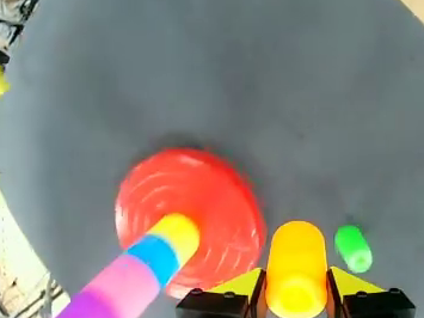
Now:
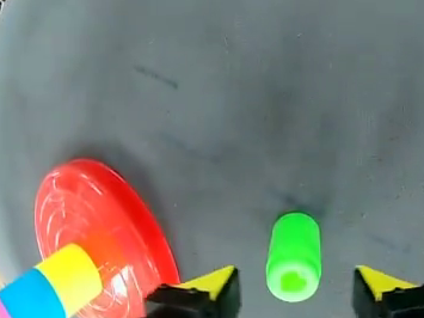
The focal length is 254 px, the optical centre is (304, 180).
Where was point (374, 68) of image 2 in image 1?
[419, 163]
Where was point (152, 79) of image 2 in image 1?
[290, 122]
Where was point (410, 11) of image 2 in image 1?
out of view
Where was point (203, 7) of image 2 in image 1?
[338, 87]
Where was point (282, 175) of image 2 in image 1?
[357, 207]
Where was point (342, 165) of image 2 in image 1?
[388, 210]
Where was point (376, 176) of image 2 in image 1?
[402, 219]
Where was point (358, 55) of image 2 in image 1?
[414, 153]
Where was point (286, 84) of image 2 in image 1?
[374, 159]
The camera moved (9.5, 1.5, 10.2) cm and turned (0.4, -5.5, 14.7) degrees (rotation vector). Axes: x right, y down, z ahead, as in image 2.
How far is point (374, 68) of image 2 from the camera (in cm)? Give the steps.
Match in image 1: (419, 163)
Lens distortion: too large to triangulate
Depth by eye ≈ 13.1 cm
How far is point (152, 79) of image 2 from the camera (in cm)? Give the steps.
Match in image 1: (290, 122)
Lens distortion: too large to triangulate
Depth by eye ≈ 13.3 cm
